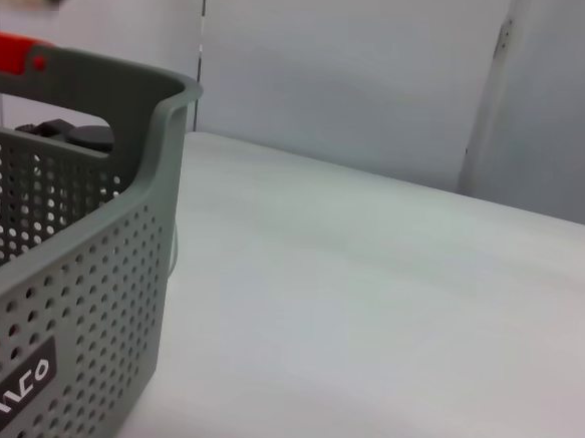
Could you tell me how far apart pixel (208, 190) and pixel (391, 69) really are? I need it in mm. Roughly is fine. 315
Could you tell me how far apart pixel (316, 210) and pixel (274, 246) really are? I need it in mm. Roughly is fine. 114
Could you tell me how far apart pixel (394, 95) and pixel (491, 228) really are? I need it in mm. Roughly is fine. 232
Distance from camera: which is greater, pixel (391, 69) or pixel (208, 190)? pixel (391, 69)
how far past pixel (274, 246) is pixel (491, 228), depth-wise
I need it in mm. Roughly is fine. 130
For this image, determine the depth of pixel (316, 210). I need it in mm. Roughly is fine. 710
